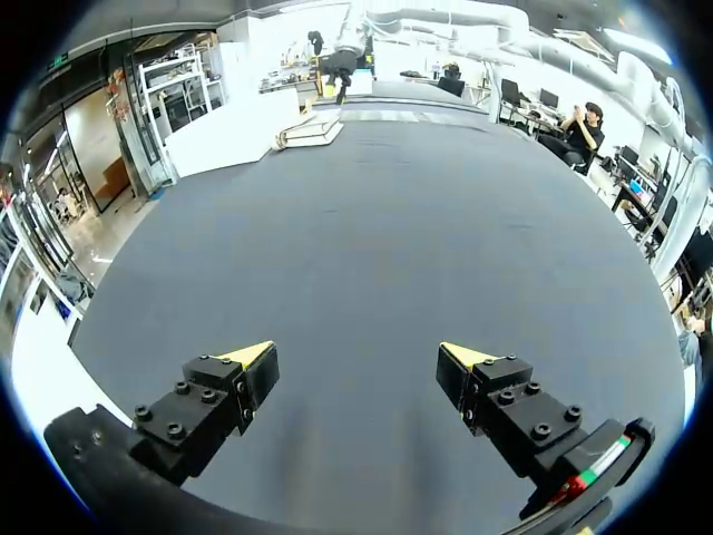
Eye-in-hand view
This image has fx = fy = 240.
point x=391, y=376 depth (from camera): 8 inches
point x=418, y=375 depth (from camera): 8 inches
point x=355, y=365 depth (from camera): 8 inches
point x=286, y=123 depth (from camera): 26 inches
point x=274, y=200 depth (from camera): 15 inches
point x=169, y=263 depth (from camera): 12 inches
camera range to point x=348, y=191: 16 inches
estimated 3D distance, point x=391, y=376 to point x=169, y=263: 15 inches
